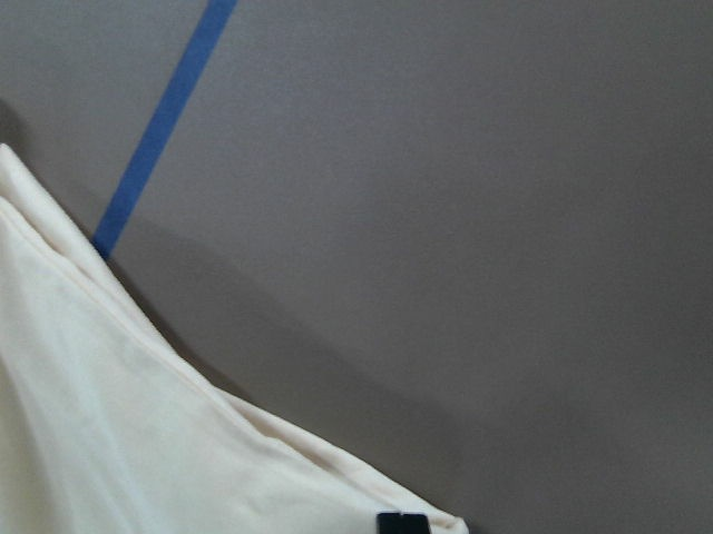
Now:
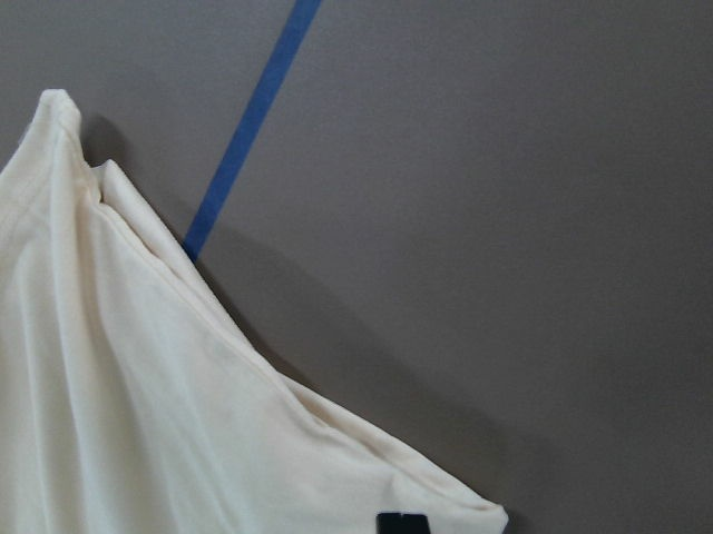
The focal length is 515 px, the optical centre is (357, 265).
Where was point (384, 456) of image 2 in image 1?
[333, 469]
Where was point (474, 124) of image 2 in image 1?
[418, 105]
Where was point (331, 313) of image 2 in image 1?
[268, 311]
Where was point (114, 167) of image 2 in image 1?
[8, 153]
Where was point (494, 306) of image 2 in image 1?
[444, 296]
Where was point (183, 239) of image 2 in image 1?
[92, 234]
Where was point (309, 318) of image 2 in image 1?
[242, 318]
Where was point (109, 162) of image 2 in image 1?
[3, 148]
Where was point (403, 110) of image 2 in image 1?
[343, 90]
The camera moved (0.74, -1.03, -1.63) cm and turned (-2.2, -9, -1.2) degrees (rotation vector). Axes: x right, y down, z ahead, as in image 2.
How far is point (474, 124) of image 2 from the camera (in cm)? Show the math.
Same point in image 1: (418, 105)
Lens distortion: small
With the camera's turn undone = (418, 105) rotated by (2.2, 9, 1.2) degrees = (507, 80)
Disparity in y = 80 - 124 = -44 px
Pixels from centre = 80 - 265 = -185 px
Depth = (focal length * move down - pixels from centre * move ahead) / disparity = (515 * (-1.03) - (-185) * (-1.63)) / (-44) = (-530.45 - 301.55) / (-44) = -832 / (-44) = 18.9 cm
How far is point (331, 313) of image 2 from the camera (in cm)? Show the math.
Same point in image 1: (268, 311)
Lens distortion: small
With the camera's turn undone = (268, 311) rotated by (2.2, 9, 1.2) degrees = (349, 290)
Disparity in y = 290 - 313 = -23 px
Pixels from centre = 290 - 265 = 25 px
Depth = (focal length * move down - pixels from centre * move ahead) / disparity = (515 * (-1.03) - 25 * (-1.63)) / (-23) = (-530.45 - (-40.75)) / (-23) = -489.7 / (-23) = 21.3 cm
